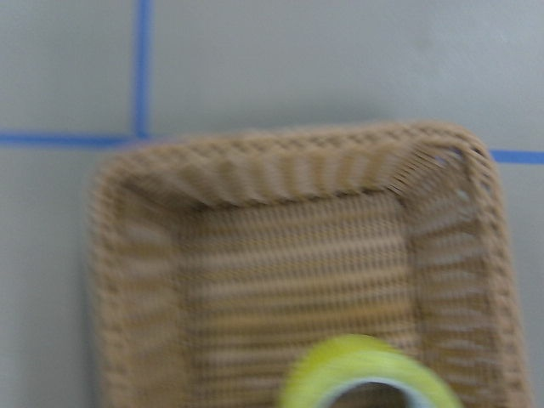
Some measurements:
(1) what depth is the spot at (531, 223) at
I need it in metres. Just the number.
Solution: 0.313
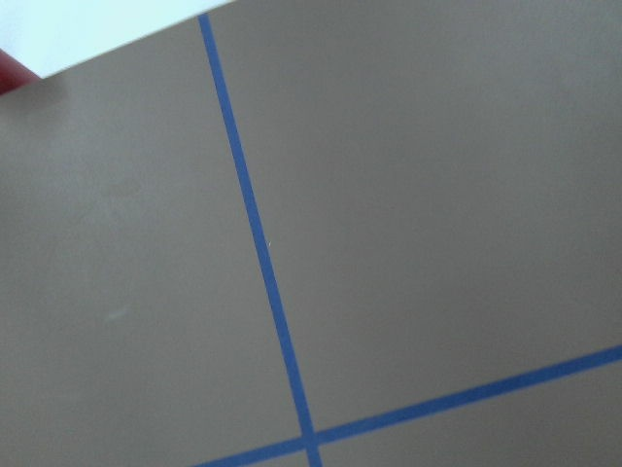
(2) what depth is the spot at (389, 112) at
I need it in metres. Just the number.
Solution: 0.407
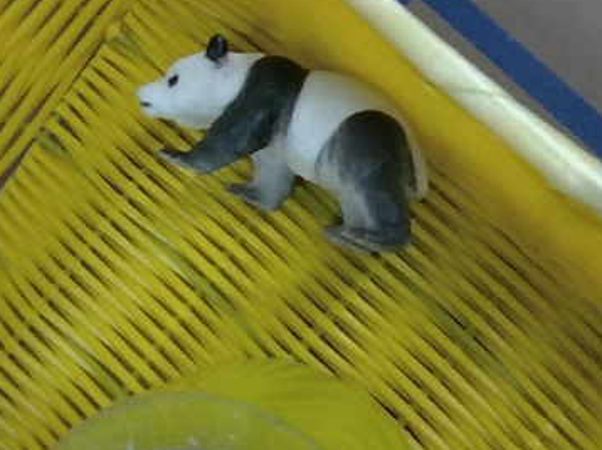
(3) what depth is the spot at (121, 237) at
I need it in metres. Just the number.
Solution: 0.261
